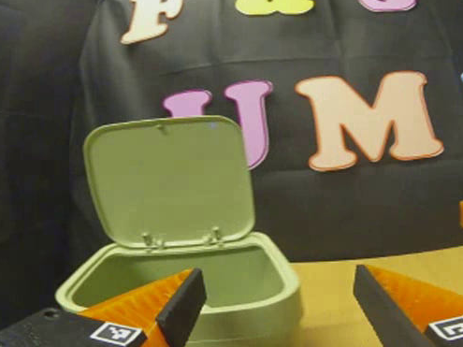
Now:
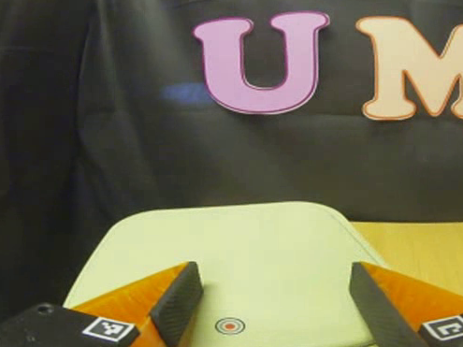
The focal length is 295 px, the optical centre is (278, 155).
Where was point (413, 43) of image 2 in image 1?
[347, 98]
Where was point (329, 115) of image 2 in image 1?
[282, 171]
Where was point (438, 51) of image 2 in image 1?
[370, 102]
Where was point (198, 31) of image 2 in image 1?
[167, 103]
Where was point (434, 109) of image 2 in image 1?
[373, 156]
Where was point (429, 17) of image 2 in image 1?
[360, 70]
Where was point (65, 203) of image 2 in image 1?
[58, 253]
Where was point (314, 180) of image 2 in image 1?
[276, 228]
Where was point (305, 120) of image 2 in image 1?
[262, 177]
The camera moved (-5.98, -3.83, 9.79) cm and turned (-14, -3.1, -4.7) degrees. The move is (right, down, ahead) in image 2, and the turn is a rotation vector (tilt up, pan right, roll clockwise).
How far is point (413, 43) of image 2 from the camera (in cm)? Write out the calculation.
Same point in image 1: (347, 98)
Lens distortion: too large to triangulate
Depth ≈ 54.5 cm
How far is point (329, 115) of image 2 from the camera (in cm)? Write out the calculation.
Same point in image 1: (282, 171)
Lens distortion: too large to triangulate
Depth ≈ 63.4 cm
